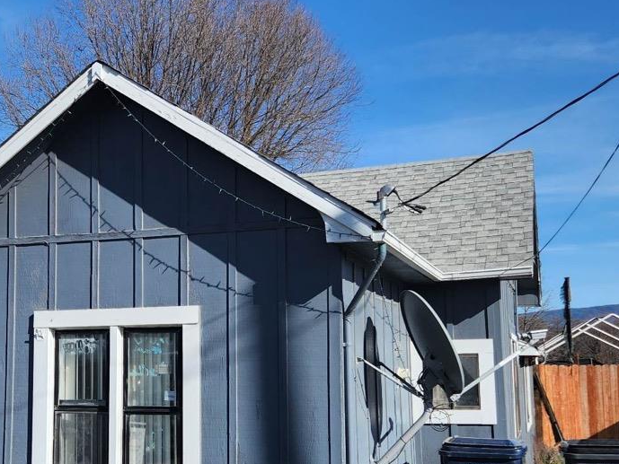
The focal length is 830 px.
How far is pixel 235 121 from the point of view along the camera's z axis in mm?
25498

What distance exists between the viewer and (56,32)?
25281mm

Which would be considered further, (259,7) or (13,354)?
(259,7)

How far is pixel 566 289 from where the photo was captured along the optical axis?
28.8m

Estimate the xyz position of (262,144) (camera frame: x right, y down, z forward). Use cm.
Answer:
(-149, -270, 2600)

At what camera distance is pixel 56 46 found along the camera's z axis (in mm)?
25186

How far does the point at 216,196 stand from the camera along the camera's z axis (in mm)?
7265

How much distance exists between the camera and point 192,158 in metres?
7.39

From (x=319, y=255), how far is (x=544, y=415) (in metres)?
13.8

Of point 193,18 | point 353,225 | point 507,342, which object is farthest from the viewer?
point 193,18

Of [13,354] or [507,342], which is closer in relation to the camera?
[13,354]

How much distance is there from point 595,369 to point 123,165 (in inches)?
596

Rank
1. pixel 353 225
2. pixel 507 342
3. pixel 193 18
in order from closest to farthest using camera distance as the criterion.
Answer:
pixel 353 225 → pixel 507 342 → pixel 193 18

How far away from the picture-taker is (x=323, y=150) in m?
27.1

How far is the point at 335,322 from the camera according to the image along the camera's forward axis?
682 centimetres

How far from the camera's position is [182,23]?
24.8 m

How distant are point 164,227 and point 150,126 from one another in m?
0.96

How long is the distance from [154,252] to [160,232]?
7.2 inches

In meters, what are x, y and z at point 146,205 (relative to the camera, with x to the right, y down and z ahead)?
(-1.47, -0.24, 7.42)

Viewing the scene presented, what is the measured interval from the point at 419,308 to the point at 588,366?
45.4 ft

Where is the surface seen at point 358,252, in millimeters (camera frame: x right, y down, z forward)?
(401, 182, 7242)

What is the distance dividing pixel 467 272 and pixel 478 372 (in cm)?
120
